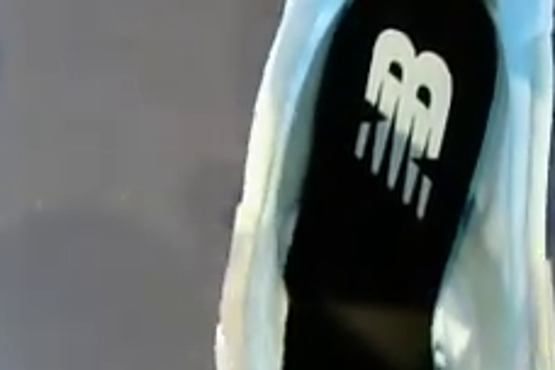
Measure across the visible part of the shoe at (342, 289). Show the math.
Actual size ~ 8.4 cm
Edges: (226, 279), (553, 309)
Apparent size = sqrt((553 - 226)**2 + (309 - 279)**2) = 328 px
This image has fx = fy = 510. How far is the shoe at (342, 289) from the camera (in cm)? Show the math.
Depth = focal length * actual size / apparent size = 510 * 8.4 / 328 = 13.1 cm
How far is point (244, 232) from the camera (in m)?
0.124
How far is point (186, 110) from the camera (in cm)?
20.3
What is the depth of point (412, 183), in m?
0.167
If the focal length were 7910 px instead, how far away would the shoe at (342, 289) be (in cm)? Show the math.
Depth = focal length * actual size / apparent size = 7910 * 8.4 / 328 = 202.6 cm
